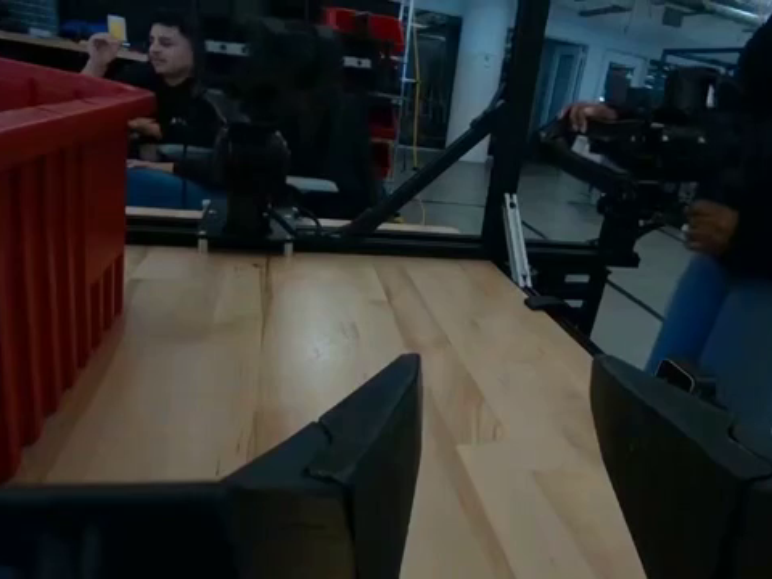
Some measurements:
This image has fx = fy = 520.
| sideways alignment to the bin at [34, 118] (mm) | left 215 |
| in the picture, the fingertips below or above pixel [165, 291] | below |
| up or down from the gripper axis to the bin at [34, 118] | up |
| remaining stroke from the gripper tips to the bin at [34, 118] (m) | 0.162 |
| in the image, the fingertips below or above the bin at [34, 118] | below |
